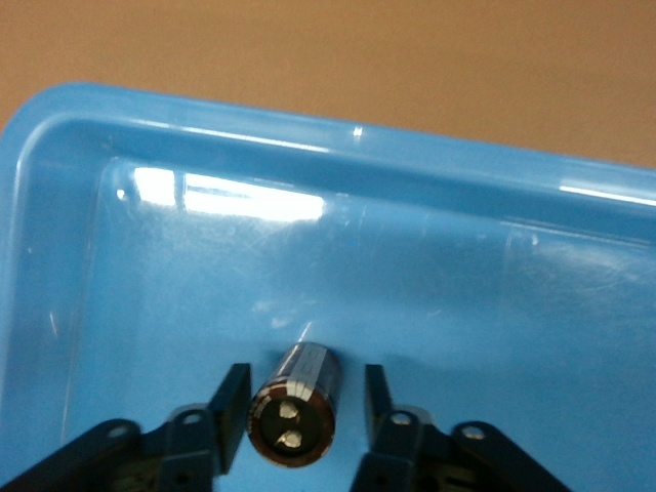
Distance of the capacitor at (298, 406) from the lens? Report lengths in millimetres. Maybe 127 millimetres.
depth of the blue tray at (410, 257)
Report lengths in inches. The depth is 6.8 inches.
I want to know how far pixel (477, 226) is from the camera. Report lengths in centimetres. Its depth is about 17.0 centimetres.
